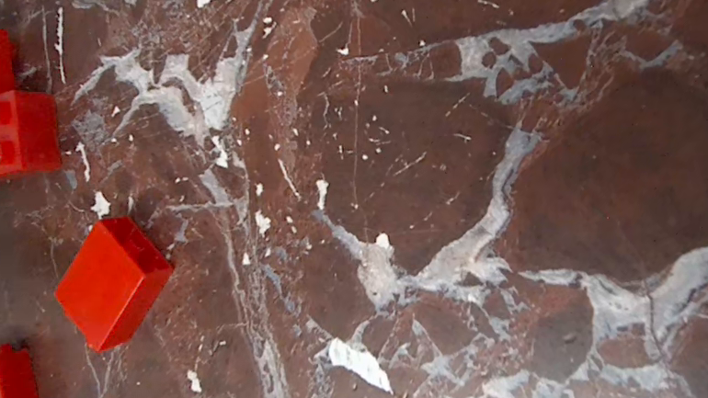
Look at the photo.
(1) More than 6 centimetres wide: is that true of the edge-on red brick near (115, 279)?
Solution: No.
